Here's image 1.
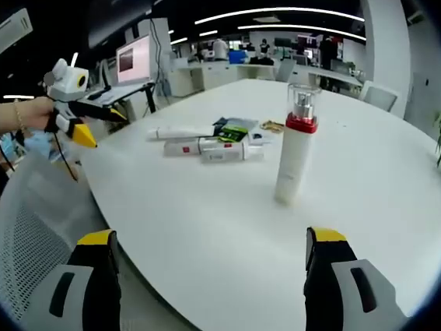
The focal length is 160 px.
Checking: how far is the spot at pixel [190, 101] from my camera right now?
72.2 cm

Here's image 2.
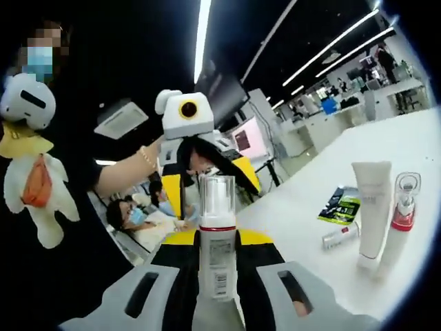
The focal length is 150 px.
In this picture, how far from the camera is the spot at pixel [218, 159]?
19.0 cm

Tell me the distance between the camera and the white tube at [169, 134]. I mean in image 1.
42.4 cm

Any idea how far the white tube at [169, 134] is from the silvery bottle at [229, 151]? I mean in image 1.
19.6 cm

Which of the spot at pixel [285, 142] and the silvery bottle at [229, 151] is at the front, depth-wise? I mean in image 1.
The spot at pixel [285, 142]

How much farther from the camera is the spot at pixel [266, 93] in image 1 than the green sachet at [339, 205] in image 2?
45.0 cm

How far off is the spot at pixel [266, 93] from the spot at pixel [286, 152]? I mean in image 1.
65.6 cm

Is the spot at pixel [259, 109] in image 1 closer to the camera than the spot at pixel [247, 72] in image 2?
Yep

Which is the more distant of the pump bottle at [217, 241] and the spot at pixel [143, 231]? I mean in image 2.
The spot at pixel [143, 231]

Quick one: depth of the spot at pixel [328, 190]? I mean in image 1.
24.1 cm

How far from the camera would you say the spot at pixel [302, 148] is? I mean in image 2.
336.2 cm

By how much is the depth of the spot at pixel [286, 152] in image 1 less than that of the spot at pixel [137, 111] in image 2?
209.8 cm

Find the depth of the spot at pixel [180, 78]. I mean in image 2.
242.9 cm

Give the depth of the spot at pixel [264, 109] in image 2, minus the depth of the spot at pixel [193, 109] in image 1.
373.0 cm

